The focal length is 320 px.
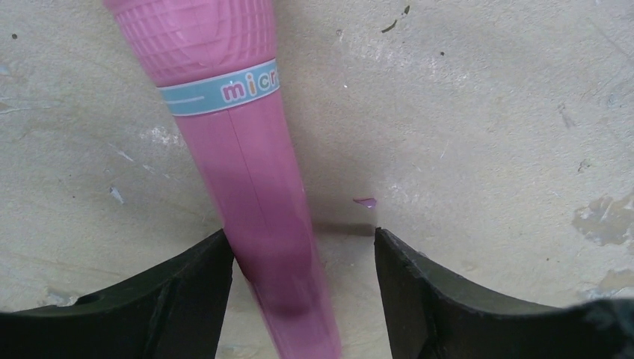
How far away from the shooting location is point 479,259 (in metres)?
0.166

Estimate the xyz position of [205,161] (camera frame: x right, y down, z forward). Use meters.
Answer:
(-0.036, -0.007, 0.099)

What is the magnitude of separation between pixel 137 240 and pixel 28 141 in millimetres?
57

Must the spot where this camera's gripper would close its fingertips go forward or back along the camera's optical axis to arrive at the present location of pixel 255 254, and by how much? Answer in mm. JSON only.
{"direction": "back", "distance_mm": 32}

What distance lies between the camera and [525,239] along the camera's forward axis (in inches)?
6.42

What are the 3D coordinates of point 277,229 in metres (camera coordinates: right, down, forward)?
(-0.016, 0.017, 0.112)

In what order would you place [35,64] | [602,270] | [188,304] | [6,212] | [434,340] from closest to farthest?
1. [434,340]
2. [188,304]
3. [35,64]
4. [6,212]
5. [602,270]

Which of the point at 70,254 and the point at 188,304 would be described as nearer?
the point at 188,304

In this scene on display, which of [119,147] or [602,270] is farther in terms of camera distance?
[602,270]

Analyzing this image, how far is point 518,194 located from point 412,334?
0.100 meters

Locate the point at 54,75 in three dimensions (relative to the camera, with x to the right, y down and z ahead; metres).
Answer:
(-0.100, -0.039, 0.118)

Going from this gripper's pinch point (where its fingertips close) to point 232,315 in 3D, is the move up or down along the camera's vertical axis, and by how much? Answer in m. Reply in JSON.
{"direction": "down", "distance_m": 0.046}

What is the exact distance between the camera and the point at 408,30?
0.120 m

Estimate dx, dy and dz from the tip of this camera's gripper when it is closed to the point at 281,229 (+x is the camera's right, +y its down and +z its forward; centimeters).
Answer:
(-0.6, -0.8, -3.5)

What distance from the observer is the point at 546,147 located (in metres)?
0.144

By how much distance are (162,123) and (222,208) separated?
0.156ft

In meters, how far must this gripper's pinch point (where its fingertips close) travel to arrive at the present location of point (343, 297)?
0.047

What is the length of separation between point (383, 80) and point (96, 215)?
0.450ft

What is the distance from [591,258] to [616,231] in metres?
0.018

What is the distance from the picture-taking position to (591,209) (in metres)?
0.159

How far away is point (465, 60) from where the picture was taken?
0.126 metres

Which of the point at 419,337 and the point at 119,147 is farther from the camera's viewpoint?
the point at 119,147

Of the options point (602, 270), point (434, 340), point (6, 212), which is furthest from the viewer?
point (602, 270)

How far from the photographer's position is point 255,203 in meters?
0.106

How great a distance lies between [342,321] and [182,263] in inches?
4.22

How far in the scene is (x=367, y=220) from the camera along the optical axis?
0.152m

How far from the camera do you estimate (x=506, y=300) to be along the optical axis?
0.072 metres
